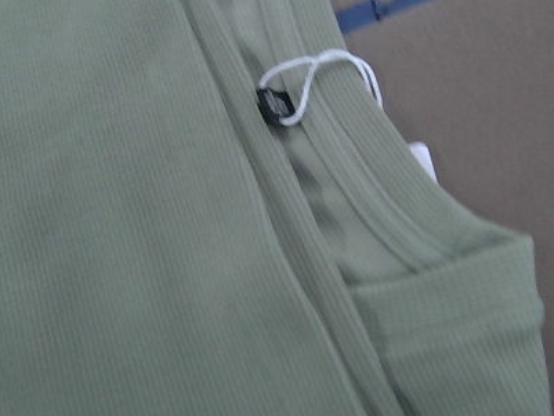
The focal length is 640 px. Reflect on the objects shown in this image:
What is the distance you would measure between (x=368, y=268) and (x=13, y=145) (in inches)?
5.38

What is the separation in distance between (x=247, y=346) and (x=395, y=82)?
0.102 m

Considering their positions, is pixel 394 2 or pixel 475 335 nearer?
pixel 475 335

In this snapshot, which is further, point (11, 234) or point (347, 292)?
point (11, 234)

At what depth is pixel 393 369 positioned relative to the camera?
194 mm

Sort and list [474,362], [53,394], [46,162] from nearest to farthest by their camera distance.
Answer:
[474,362] < [53,394] < [46,162]

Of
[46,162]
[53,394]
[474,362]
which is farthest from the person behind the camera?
[46,162]

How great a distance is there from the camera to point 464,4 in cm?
22.4

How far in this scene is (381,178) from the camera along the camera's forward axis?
8.27 inches

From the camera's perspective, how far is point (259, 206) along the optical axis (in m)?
0.214

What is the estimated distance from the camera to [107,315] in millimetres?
214

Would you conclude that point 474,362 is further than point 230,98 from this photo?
No

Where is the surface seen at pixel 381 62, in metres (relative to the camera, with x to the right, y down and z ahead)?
(0.037, -0.051, 0.223)

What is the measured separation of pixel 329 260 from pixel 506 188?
6.2 centimetres

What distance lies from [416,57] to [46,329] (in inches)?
6.19

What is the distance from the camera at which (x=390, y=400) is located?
0.628 feet

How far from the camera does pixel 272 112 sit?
0.714 feet

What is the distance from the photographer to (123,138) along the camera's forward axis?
0.748 feet

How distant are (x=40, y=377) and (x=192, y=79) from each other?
0.114 metres

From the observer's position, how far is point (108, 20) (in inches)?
9.56

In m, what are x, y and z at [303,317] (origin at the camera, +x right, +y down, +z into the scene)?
(0.008, 0.034, 0.202)

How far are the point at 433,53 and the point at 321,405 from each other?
0.124 meters

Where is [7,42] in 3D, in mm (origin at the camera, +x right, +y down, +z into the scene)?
(-106, -65, 248)
